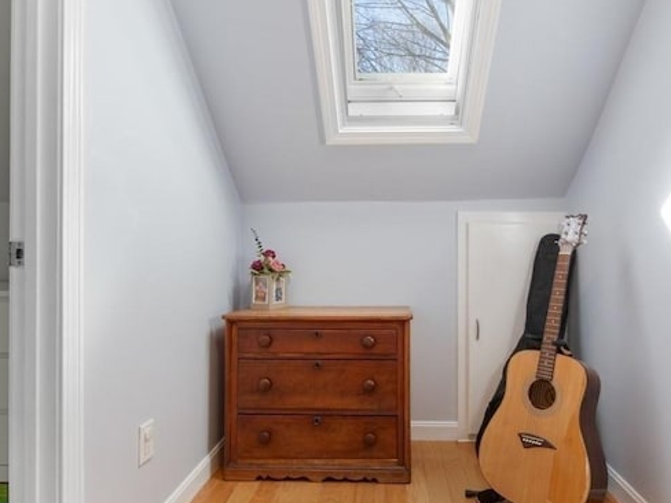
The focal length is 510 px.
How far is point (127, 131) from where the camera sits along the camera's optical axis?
1.49 metres

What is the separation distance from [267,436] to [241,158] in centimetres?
123

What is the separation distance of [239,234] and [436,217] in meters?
1.00

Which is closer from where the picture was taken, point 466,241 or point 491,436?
point 491,436

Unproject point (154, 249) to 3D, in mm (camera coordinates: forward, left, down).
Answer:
(1663, 574, -7)

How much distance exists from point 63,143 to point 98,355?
54 cm

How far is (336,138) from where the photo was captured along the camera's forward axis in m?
2.23

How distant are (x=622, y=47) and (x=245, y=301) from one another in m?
2.02

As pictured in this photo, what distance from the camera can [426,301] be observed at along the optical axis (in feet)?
8.29

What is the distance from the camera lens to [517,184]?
2396 mm

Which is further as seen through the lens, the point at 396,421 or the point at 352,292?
the point at 352,292

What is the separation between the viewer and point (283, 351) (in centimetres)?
215

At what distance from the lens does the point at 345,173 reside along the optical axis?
241 cm

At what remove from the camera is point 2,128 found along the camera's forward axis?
6.68 ft

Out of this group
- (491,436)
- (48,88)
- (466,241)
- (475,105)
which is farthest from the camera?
(466,241)

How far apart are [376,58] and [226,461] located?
1830 millimetres

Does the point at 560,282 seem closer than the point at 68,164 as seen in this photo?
No

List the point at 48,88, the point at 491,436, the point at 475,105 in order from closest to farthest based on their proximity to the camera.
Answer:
the point at 48,88, the point at 491,436, the point at 475,105

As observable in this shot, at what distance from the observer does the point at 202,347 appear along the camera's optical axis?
2.09 meters

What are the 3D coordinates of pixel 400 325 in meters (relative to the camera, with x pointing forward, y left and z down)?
(2.12, -0.28, 0.31)

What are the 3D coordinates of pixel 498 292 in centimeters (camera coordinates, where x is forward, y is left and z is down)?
(245, -81, 20)

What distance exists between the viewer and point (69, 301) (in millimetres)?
1225

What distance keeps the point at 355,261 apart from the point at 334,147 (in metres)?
0.60
